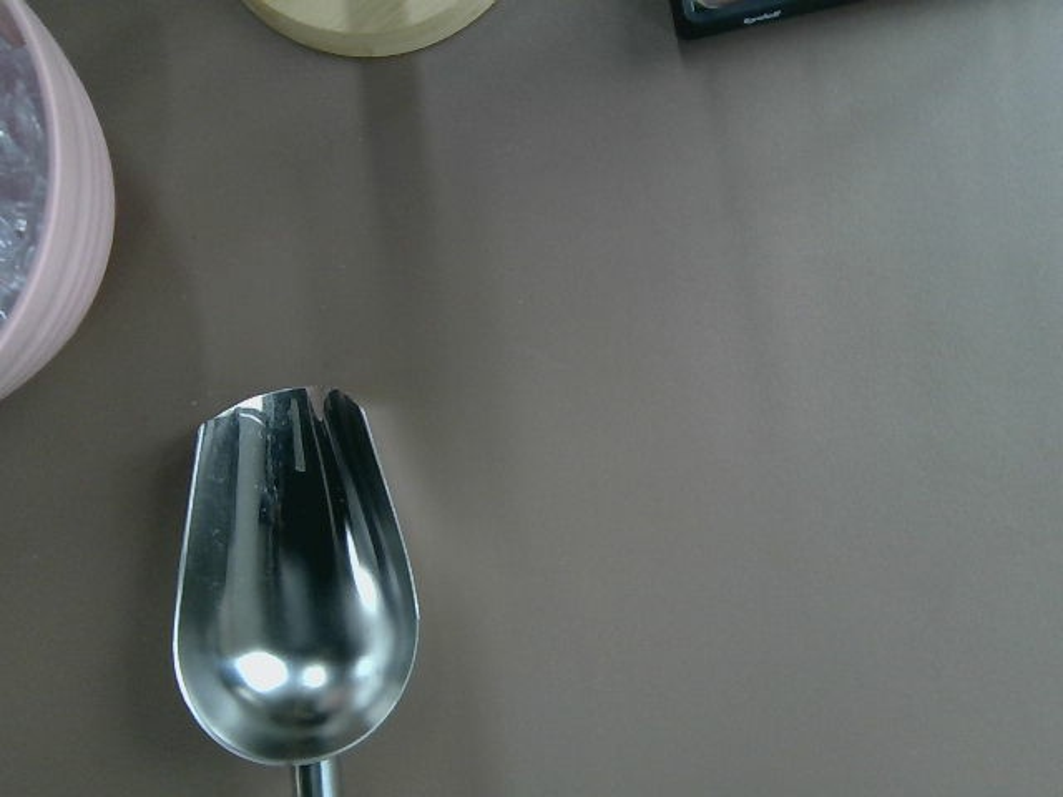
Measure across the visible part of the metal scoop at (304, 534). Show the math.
Physical size: about 14.6 cm
Edge pixels: (282, 762), (319, 391)
Size in the image = sqrt((319 - 282)^2 + (762 - 391)^2) = 373 px
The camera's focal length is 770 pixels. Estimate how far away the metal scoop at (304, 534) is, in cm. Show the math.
Distance = focal length * physical size / size in the image = 770 * 14.6 / 373 = 30.1 cm
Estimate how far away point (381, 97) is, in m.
0.34
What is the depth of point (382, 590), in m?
0.31
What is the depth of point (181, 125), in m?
0.34
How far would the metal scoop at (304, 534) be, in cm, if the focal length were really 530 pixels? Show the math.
Distance = focal length * physical size / size in the image = 530 * 14.6 / 373 = 20.7 cm
